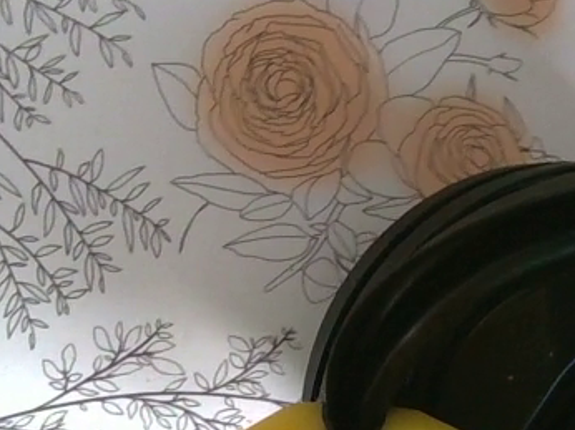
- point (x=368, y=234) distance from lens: 6 inches
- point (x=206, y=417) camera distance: 5 inches
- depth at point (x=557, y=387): 4 inches
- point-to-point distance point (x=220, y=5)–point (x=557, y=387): 4 inches
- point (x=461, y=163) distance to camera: 6 inches
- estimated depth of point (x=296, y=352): 6 inches
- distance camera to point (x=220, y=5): 5 inches
